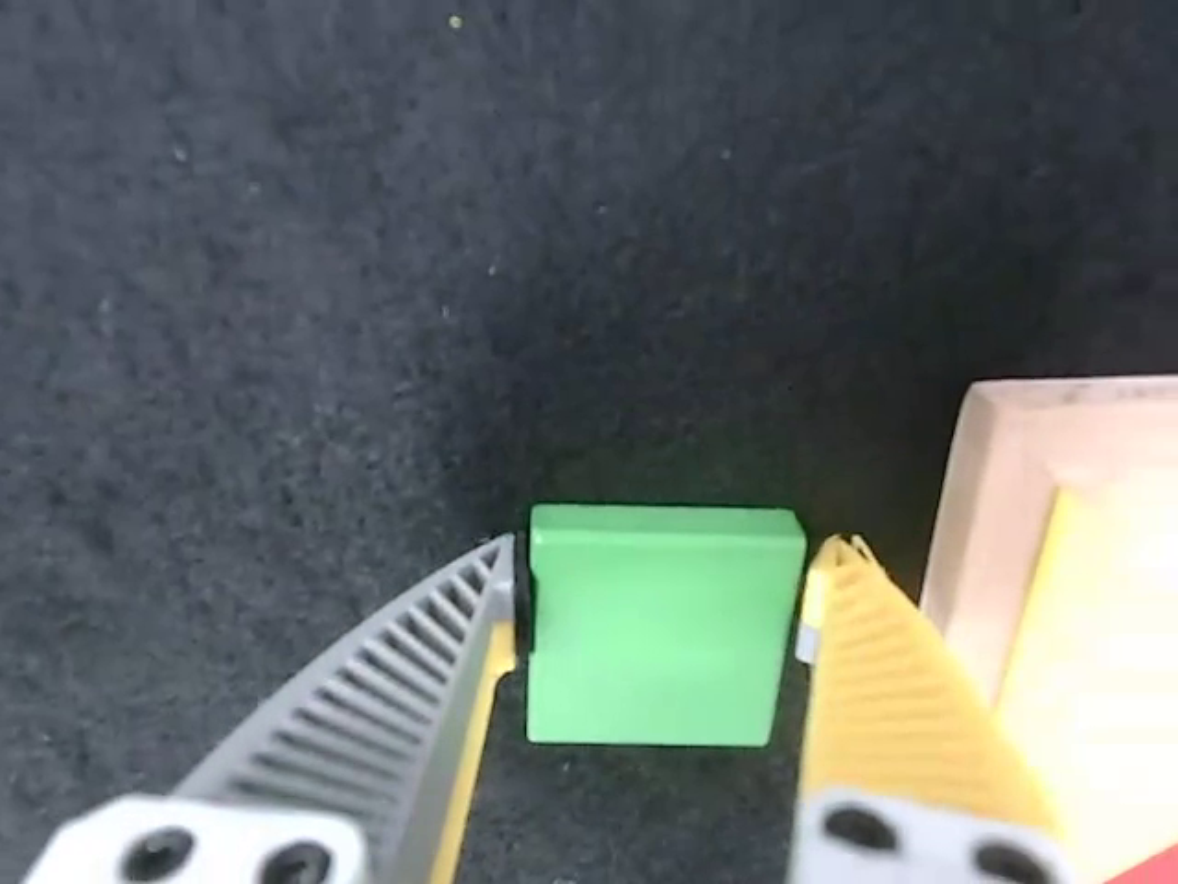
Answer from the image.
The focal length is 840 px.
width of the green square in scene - 3.3cm
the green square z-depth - 10.8cm
